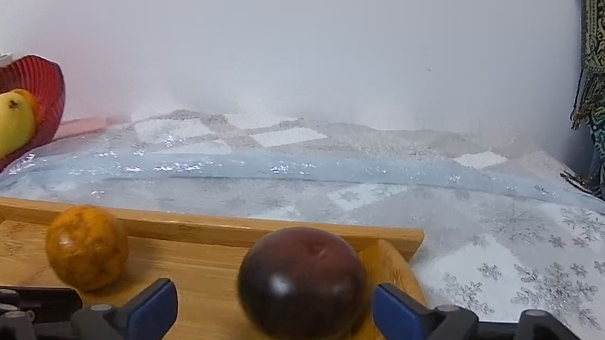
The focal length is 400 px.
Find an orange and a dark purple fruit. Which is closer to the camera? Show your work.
Orange: at (88, 247), depth ≈ 20.8 cm
Dark purple fruit: at (301, 285), depth ≈ 17.6 cm
Comparison: 17.6 < 20.8
Closer: dark purple fruit
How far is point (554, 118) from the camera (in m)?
0.490
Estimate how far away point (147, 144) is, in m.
0.456
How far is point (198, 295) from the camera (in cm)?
22.7
